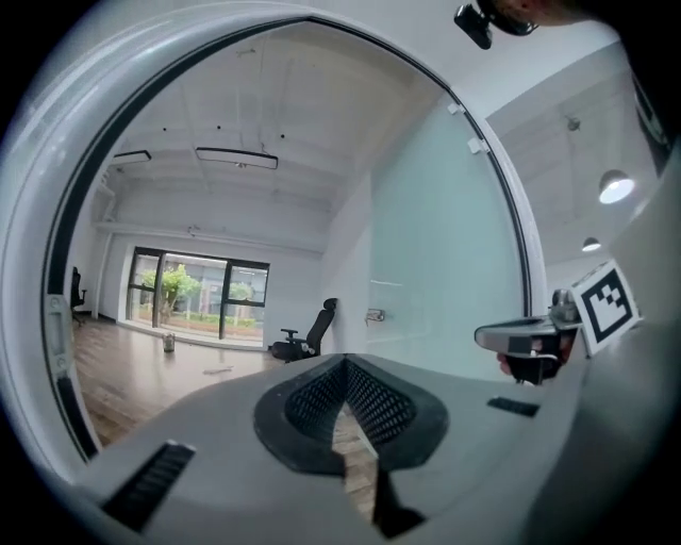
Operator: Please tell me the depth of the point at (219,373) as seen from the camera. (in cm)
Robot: Its depth is about 161.0 cm.
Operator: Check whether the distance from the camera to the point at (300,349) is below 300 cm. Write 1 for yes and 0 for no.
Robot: 1
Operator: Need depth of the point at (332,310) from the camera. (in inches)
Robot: 80.5 in, roughly.
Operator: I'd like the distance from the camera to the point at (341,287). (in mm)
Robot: Close to 2066 mm.
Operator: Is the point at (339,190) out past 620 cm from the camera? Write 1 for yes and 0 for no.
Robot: 0
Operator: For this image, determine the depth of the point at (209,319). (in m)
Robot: It's roughly 2.750 m from the lens.
